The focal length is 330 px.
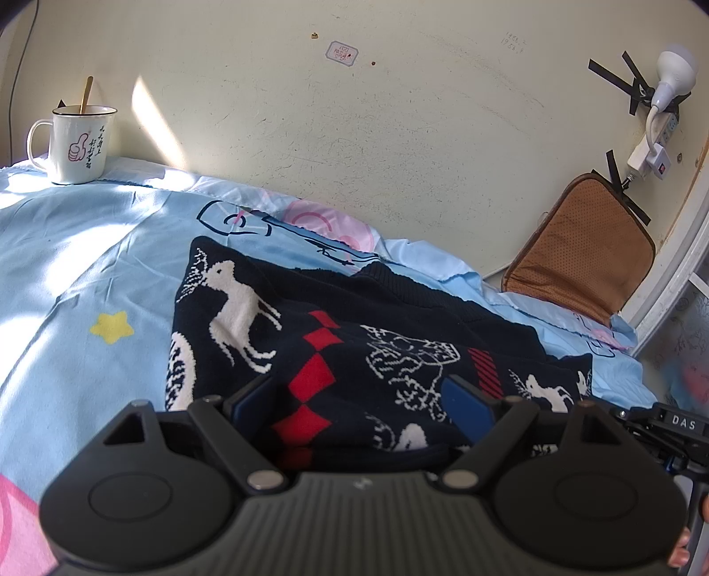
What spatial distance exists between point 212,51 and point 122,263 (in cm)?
27.1

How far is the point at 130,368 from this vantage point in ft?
0.450

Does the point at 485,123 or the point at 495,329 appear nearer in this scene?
the point at 495,329

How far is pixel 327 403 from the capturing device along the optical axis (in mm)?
132

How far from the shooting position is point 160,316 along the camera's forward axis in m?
0.172

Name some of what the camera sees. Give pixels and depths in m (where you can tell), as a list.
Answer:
- white mug (78,142)
- brown cushion (581,253): 0.452 m
- taped lamp (674,75)
- light blue bedsheet (89,266): 0.171 m
- small navy knit sweater (355,337)

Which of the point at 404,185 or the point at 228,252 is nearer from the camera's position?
the point at 228,252

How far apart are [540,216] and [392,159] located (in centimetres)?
24.4

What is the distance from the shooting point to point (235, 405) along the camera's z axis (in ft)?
0.321

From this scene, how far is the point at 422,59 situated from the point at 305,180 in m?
0.207

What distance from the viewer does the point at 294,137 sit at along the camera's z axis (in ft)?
1.144

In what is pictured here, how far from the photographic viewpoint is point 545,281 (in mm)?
489

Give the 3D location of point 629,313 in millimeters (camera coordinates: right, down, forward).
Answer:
(598, 22, 562)

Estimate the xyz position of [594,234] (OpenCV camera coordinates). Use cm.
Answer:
(37.9, -11.3, 43.4)

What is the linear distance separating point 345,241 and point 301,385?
0.266m

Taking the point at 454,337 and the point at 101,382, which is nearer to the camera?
the point at 101,382

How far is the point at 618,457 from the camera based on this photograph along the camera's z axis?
0.055m

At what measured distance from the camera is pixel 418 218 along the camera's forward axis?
428mm
